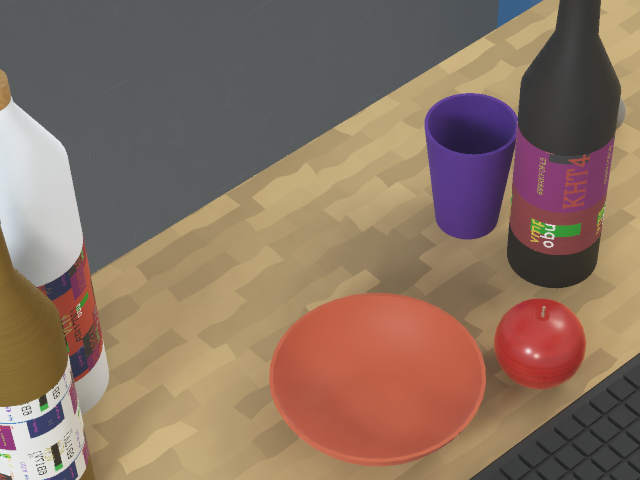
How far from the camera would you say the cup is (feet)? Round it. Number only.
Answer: 4
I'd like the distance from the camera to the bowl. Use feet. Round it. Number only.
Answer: 4
